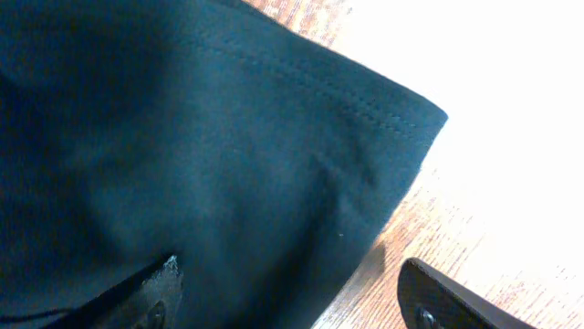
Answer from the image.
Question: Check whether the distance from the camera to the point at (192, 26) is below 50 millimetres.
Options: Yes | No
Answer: No

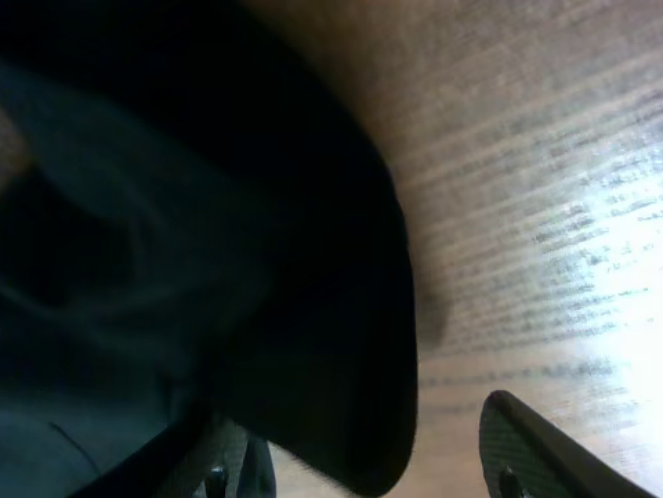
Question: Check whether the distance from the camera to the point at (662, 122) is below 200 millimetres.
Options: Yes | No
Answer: Yes

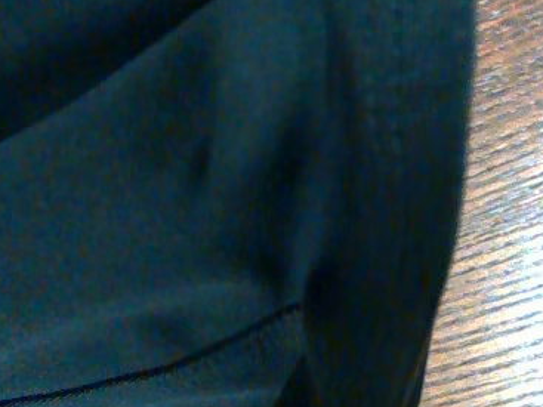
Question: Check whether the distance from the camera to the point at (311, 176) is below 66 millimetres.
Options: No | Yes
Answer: No

